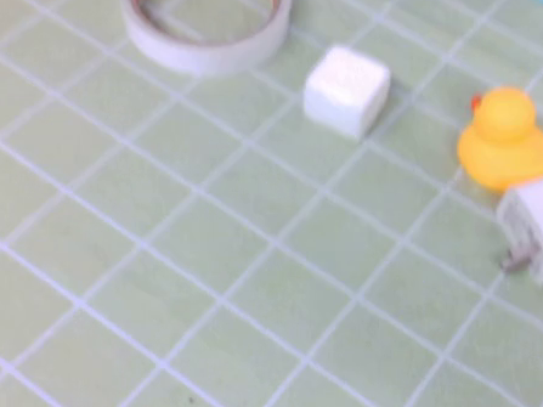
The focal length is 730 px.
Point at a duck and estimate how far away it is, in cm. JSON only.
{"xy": [504, 151], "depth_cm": 37.9}
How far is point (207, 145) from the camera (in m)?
0.394
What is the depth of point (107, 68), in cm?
41.3
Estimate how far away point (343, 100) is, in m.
0.382
